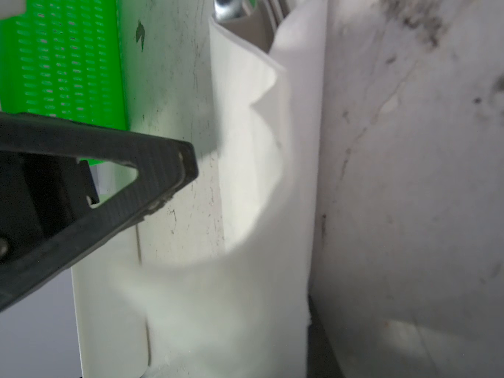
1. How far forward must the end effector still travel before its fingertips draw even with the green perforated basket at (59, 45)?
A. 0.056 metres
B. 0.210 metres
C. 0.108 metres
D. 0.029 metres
B. 0.210 metres
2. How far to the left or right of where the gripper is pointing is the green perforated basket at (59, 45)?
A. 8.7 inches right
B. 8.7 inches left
B. 8.7 inches left
